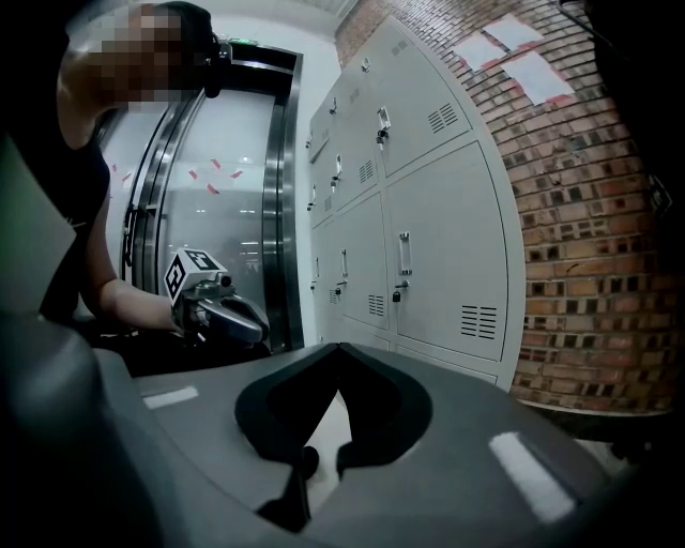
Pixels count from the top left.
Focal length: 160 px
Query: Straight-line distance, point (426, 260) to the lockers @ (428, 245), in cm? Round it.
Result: 3
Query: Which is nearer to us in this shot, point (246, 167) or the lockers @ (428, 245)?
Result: lockers @ (428, 245)
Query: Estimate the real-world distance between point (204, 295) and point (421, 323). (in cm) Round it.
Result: 43
